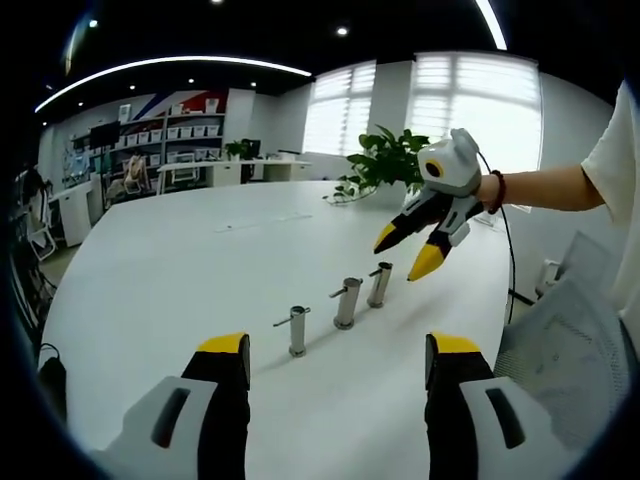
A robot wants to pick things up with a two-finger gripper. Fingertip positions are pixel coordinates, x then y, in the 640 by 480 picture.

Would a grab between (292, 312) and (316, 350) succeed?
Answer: Yes

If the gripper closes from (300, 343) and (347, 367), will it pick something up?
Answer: No

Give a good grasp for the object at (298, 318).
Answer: [[275, 322], [313, 348]]

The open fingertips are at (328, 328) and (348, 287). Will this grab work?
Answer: Yes

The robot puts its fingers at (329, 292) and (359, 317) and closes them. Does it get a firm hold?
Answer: Yes

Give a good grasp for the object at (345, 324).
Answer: [[323, 297], [373, 308]]

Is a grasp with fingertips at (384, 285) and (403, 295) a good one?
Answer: No

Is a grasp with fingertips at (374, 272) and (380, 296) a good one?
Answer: Yes

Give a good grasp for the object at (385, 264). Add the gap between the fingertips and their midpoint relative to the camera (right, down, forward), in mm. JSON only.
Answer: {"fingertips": [[355, 282], [399, 285]], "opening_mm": 64, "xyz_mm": [60, 55, 284]}

